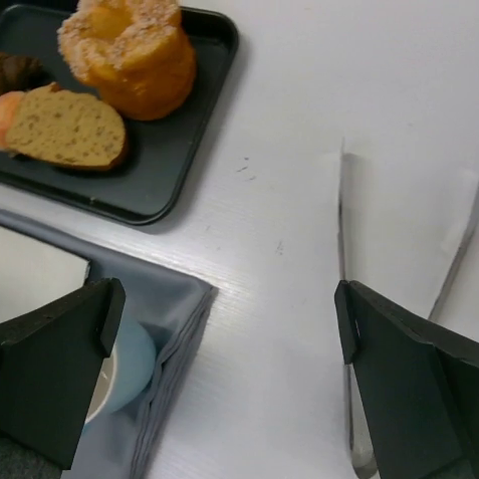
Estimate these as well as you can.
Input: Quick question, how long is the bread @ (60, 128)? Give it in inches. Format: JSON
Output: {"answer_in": 4.5}
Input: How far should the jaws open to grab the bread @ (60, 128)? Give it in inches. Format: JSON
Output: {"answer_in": 3.0}
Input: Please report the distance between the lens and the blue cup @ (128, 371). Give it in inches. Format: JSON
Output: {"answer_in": 10.9}
